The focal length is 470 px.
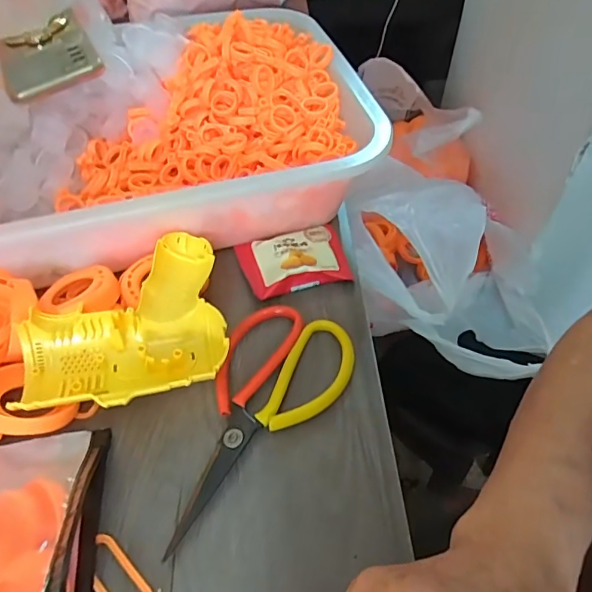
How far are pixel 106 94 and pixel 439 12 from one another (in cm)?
71.2

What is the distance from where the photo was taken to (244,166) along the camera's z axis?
40.6 centimetres

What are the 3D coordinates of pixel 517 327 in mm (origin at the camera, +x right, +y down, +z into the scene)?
(285, 40, 591)

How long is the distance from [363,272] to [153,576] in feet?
1.181

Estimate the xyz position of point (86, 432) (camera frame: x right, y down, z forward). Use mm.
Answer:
(-135, 88, 305)

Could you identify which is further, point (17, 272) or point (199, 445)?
point (17, 272)

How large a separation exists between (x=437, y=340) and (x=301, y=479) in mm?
279

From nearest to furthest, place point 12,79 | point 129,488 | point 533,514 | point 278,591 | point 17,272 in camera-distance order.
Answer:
point 533,514
point 278,591
point 129,488
point 17,272
point 12,79

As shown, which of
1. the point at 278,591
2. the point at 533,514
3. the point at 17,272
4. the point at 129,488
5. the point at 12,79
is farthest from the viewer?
the point at 12,79

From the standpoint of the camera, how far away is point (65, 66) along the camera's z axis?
0.381 meters

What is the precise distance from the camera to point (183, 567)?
0.842ft

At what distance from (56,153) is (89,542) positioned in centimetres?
32.4

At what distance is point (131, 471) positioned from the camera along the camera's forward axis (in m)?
0.295

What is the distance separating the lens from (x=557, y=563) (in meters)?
0.176

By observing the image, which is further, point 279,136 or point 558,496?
point 279,136

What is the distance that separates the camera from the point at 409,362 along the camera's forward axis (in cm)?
58.8

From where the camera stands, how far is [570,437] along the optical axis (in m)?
0.228

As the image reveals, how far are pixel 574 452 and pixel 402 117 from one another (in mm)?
785

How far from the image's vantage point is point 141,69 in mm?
434

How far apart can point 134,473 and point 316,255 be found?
0.673 feet

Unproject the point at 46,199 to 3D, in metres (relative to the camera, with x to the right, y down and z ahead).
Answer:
(-0.213, -0.083, 0.404)

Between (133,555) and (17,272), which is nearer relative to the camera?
(133,555)

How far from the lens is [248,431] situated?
0.297 metres
